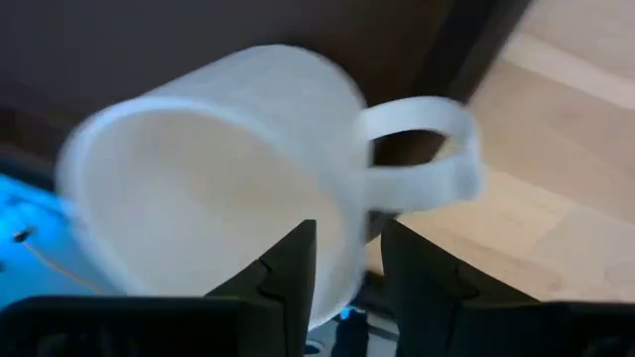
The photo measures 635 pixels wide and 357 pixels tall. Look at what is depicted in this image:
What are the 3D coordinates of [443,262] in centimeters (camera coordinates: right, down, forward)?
(2.8, 1.8, 7.3)

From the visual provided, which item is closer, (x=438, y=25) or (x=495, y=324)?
(x=495, y=324)

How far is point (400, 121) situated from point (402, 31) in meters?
0.043

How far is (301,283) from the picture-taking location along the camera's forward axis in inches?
2.59

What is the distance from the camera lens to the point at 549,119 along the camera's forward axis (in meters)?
0.148

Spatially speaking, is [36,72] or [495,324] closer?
[495,324]

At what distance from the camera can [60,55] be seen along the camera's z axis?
17.8 cm

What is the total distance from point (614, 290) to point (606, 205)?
0.218 ft

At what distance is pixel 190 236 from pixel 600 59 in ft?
0.617

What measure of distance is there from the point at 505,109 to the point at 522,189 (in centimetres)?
4.7

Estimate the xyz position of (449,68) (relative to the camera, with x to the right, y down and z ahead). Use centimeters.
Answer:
(5.9, -5.1, 14.4)

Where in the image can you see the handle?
(426, 163)

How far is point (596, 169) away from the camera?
0.509 ft

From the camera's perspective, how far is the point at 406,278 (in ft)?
0.279

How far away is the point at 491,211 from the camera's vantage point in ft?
0.592

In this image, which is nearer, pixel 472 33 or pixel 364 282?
pixel 472 33

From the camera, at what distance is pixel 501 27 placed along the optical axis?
5.18 inches

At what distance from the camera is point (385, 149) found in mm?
171
